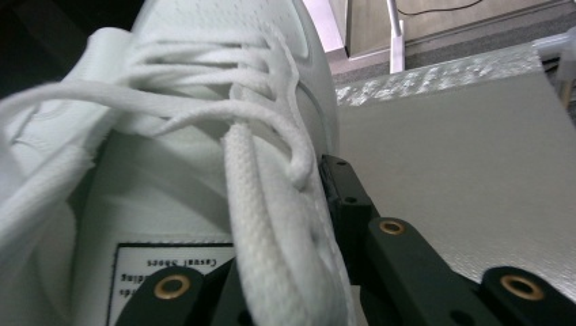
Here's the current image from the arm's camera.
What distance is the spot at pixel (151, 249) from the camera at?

8.4 centimetres

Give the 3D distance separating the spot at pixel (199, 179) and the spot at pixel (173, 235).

1.8 centimetres

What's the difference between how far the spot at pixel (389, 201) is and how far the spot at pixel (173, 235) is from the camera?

9.0 centimetres

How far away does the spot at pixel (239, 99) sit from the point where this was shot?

7.7 centimetres

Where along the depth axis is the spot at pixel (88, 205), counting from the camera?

8.8 centimetres

